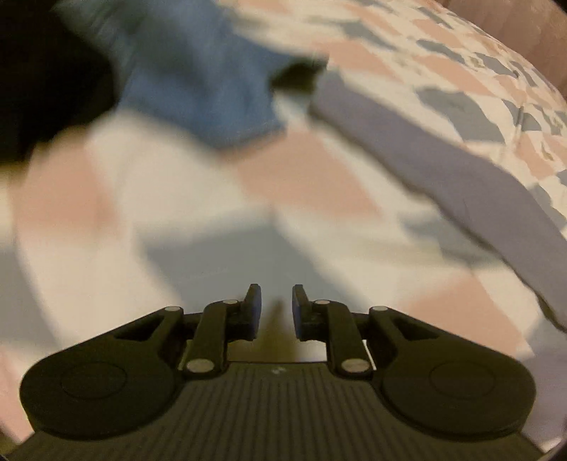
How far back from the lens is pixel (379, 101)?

0.34 m

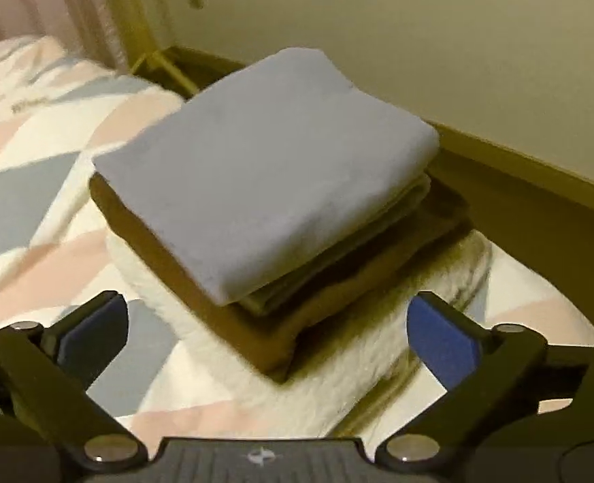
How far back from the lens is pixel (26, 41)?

1.09 m

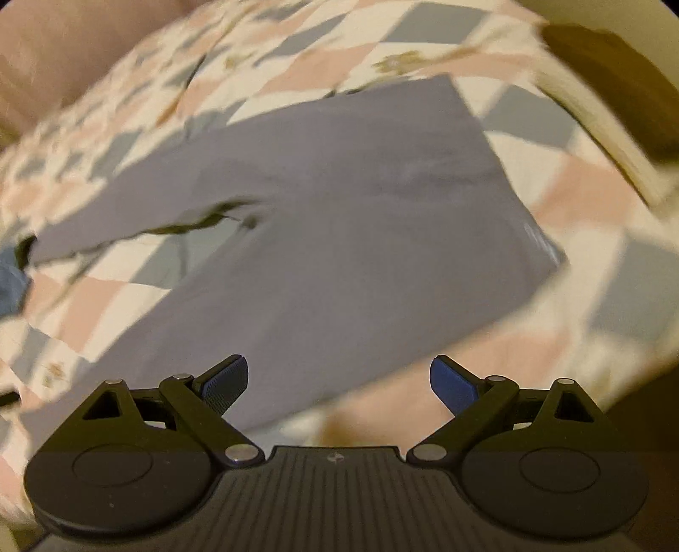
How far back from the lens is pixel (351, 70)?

0.43 m

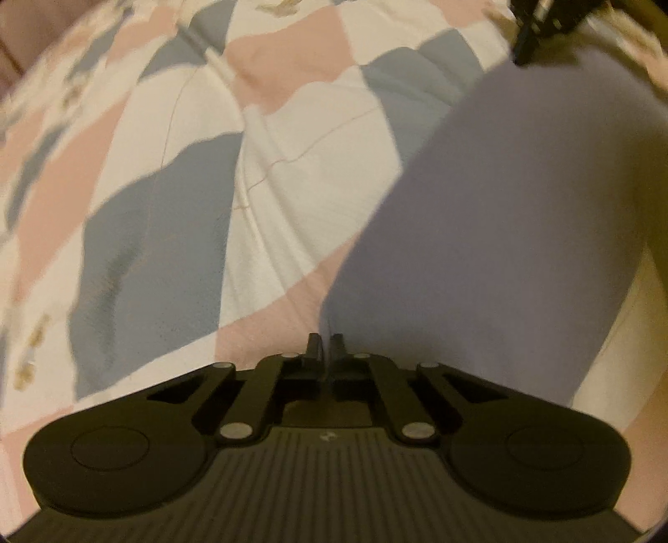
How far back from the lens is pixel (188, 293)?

0.16 m

